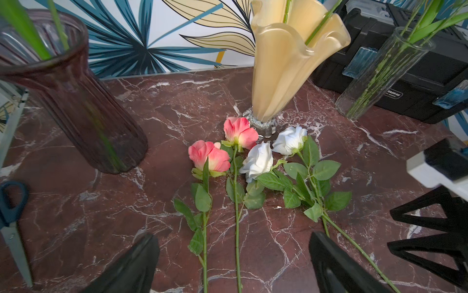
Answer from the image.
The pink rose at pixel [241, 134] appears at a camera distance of 35 cm.
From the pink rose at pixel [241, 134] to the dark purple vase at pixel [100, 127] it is 24 cm.
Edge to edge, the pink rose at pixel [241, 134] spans 5 cm.
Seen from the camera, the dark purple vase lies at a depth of 24 cm.
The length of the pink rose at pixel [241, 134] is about 8 cm.
